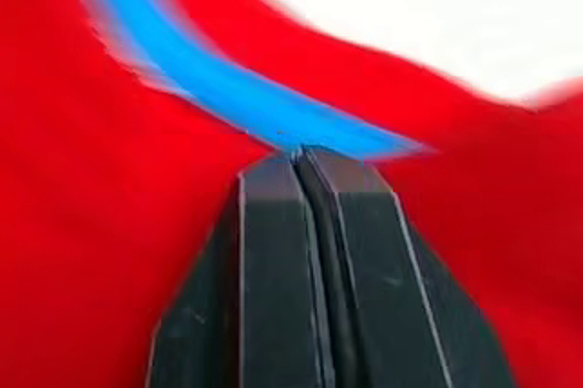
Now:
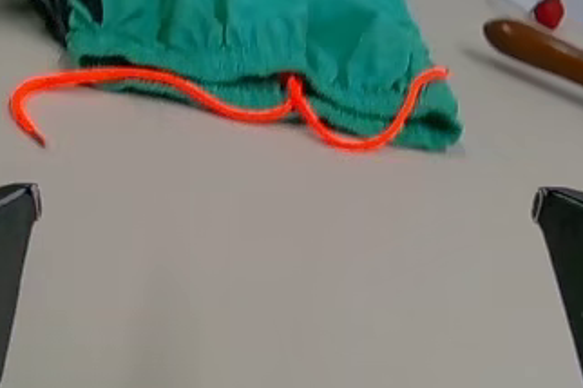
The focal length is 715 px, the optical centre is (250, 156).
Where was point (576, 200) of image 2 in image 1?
on the gripper
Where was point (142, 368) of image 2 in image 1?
out of view
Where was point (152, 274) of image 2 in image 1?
out of view
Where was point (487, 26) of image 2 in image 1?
out of view
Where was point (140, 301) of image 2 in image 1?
out of view
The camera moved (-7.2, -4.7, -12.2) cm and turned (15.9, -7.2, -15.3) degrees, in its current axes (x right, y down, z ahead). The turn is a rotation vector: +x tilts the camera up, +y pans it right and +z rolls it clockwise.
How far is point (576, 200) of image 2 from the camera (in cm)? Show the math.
Match in image 1: it moves with the camera, so can't triangulate
Depth by eye ≈ 9.4 cm
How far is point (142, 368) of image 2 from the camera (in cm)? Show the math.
Match in image 1: out of view, so can't triangulate
Depth by eye ≈ 22.2 cm
